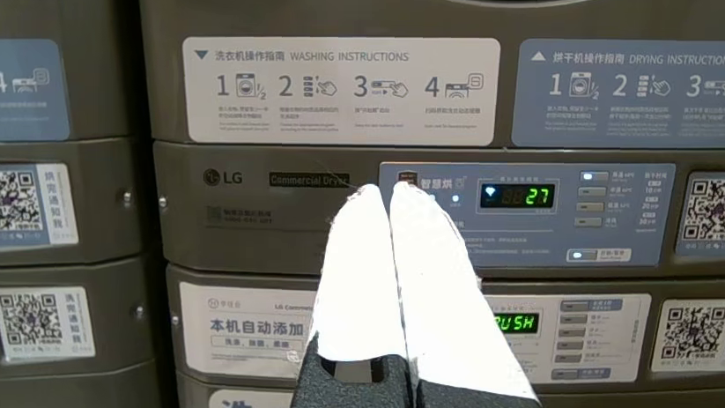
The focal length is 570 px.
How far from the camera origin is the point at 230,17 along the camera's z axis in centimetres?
50.5

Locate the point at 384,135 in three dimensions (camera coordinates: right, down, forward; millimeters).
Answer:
(19, -63, 527)

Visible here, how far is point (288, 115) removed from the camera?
52.6 centimetres

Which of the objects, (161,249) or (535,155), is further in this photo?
(161,249)

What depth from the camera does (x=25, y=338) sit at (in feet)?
1.98

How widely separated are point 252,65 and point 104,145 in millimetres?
182

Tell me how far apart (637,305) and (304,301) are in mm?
338

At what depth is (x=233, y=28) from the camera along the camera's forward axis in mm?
508

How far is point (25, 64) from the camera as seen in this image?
0.53m

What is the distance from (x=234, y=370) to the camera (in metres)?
0.60

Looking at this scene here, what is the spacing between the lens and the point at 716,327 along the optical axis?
0.61 m

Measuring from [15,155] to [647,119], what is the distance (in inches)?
23.57

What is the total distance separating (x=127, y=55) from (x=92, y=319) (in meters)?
0.28

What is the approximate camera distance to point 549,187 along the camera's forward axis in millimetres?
542

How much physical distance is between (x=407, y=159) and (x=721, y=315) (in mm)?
378

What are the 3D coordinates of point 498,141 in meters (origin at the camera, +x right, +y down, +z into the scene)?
(0.122, -0.057, 0.528)

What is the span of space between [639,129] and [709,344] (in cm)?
26.1

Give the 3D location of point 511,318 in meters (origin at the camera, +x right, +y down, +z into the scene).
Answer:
(0.149, 0.115, 0.578)

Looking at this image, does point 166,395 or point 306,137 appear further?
point 166,395

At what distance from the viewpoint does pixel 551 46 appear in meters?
0.51
